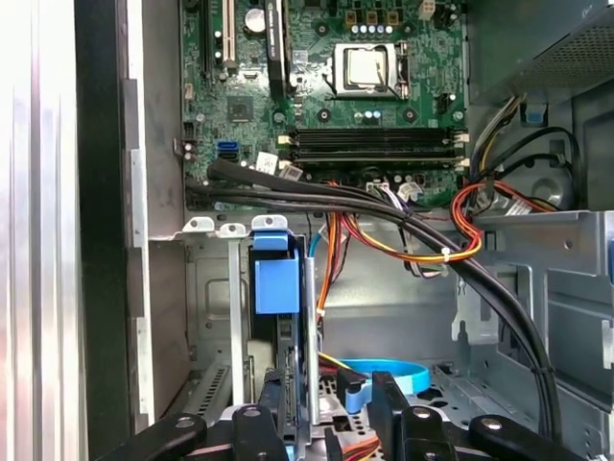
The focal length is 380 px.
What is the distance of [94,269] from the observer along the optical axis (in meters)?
0.164

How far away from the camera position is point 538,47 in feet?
0.813

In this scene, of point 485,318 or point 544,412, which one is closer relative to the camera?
point 544,412

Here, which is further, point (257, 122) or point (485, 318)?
point (257, 122)

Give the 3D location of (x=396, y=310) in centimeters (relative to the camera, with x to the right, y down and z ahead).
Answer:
(8.2, 6.9, 34.7)

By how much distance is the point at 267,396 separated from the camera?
0.127m

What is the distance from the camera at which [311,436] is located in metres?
0.202

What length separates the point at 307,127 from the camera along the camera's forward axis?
0.326 meters

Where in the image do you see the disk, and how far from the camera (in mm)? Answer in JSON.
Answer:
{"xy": [277, 286], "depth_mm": 185}

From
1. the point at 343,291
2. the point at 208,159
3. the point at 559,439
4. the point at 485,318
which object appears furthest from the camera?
the point at 343,291

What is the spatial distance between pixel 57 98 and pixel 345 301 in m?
0.313

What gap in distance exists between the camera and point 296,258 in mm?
189

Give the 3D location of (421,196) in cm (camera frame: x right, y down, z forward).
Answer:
(9.9, -3.4, 33.0)

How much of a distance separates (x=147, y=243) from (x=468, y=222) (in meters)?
0.247

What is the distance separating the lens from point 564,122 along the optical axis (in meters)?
0.348

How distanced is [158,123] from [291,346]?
178 mm

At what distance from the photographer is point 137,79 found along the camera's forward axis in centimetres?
17.1

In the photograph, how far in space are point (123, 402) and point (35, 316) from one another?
22.9 centimetres
